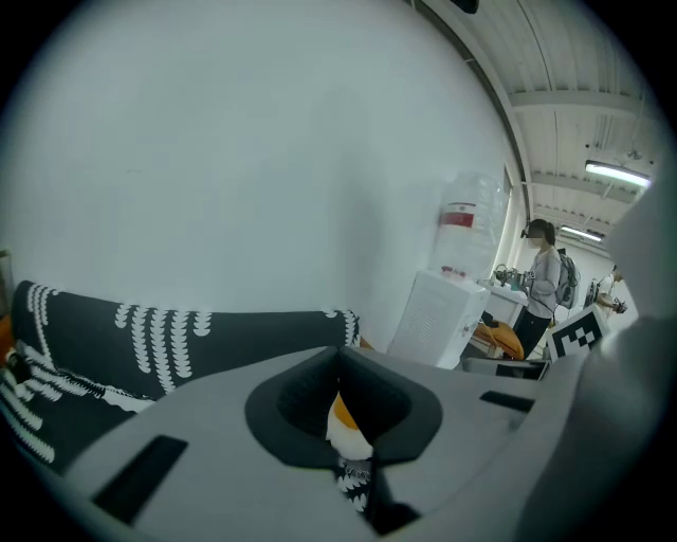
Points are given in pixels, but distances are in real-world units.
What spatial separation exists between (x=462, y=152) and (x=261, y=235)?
1.167 meters

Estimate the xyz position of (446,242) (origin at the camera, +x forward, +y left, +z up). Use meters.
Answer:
(0.659, -0.515, 0.103)

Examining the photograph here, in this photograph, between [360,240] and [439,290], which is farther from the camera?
[439,290]

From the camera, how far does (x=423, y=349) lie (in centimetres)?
65.6

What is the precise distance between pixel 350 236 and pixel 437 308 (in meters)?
0.504

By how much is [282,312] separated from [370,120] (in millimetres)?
709

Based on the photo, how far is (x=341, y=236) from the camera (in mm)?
512

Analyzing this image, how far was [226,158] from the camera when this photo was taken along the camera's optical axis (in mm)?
311

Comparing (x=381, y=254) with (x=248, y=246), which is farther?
(x=381, y=254)

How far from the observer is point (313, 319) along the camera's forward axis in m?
0.499

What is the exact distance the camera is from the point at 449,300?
58.4 cm

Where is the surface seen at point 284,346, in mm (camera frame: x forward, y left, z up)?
(439, 158, -247)

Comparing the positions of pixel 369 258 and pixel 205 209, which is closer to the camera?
pixel 205 209

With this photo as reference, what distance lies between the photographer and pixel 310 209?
0.445 meters

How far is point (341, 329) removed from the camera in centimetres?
53.1

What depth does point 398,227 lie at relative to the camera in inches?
23.98

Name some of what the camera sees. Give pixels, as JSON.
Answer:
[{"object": "pillow", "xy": [343, 420]}]

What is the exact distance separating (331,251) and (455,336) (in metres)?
0.625
